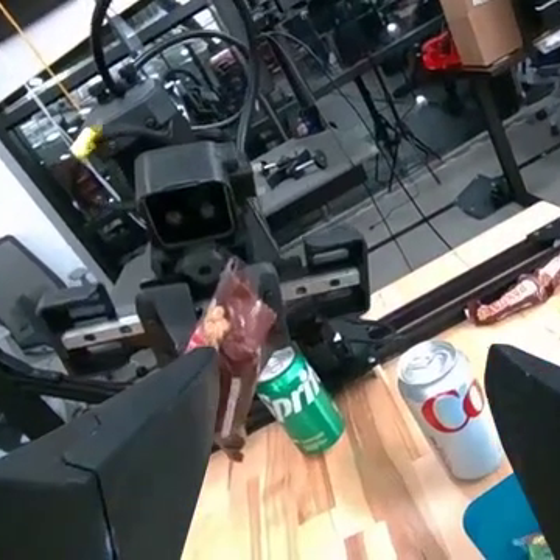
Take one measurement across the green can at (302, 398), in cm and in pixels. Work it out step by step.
Actual size ≈ 6.1 cm
Edge pixels: (275, 418), (321, 386)
Size in pixels = √((321 − 275)² + (418 − 386)²) = 56 px
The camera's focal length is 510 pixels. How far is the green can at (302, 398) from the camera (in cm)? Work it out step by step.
Depth = focal length × actual size / size in pixels = 510 × 6.1 / 56 = 55.6 cm
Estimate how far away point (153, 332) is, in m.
0.272
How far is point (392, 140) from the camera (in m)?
3.583
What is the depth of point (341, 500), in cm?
51.4
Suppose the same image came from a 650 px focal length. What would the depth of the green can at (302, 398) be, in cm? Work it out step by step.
Depth = focal length × actual size / size in pixels = 650 × 6.1 / 56 = 70.8 cm
